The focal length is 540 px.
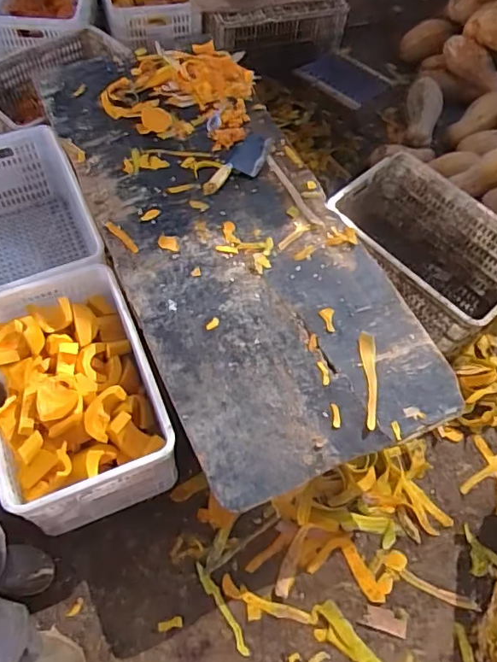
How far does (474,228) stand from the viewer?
1577 mm

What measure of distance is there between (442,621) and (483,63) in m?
1.836

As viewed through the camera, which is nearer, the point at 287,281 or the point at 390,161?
the point at 287,281

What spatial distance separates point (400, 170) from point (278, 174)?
389mm

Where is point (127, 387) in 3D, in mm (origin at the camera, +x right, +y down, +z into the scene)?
(-291, 135, 1294)

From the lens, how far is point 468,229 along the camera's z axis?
1.587 metres

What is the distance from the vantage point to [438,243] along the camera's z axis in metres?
1.695

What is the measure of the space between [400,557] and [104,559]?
0.704m

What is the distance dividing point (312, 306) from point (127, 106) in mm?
785

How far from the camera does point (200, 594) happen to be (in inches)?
49.53

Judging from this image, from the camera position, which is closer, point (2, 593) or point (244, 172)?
point (2, 593)

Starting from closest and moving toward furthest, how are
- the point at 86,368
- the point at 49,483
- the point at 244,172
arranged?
the point at 49,483 < the point at 86,368 < the point at 244,172

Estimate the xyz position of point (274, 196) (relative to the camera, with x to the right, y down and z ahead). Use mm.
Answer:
(69, -360, 1438)

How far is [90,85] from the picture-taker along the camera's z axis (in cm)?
149.8

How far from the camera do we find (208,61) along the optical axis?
1580 mm

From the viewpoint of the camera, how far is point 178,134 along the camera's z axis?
148.3cm

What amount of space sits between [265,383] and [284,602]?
0.515 m

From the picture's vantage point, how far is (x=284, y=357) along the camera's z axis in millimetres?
1213

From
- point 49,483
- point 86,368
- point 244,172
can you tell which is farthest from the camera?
point 244,172

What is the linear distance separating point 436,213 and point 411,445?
0.694 metres

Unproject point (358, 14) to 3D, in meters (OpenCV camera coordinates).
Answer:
(0.442, -1.274, 2.147)

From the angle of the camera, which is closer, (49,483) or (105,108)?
(49,483)

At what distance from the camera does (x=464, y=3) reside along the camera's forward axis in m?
2.048
